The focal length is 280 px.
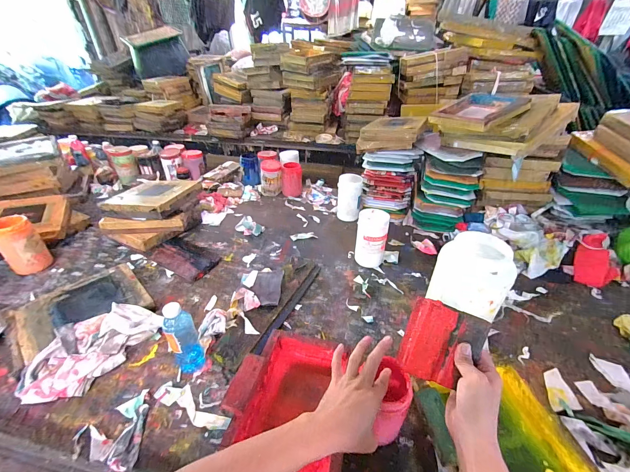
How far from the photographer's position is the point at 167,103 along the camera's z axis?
226.3 centimetres

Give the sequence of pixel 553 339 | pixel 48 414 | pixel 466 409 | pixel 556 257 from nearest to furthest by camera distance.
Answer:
pixel 466 409 → pixel 48 414 → pixel 553 339 → pixel 556 257

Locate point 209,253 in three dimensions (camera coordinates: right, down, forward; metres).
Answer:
(-0.372, 0.061, 0.989)

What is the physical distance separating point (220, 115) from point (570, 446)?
212.6cm

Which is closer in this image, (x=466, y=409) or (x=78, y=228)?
(x=466, y=409)

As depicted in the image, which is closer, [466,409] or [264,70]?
[466,409]

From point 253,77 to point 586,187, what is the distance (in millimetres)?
2067

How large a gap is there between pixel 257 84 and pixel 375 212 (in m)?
1.737

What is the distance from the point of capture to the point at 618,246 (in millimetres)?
955

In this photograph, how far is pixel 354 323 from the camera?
0.757 metres

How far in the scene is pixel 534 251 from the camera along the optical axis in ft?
2.987

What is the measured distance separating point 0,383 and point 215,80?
2146 millimetres

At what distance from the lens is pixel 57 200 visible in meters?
1.119

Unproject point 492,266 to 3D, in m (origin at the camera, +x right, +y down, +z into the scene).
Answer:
(0.381, 0.066, 0.604)

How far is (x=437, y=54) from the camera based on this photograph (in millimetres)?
1687

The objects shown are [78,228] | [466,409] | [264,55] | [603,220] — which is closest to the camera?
[466,409]

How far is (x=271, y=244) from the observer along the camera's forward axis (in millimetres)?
1042

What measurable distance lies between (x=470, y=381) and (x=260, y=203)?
1.102 metres

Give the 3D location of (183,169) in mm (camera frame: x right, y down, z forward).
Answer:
(-670, -335, 1428)

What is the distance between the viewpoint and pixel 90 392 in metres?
0.601

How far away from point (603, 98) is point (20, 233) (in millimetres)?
2598

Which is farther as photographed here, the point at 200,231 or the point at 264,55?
the point at 264,55

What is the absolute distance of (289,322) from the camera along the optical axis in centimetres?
75.0
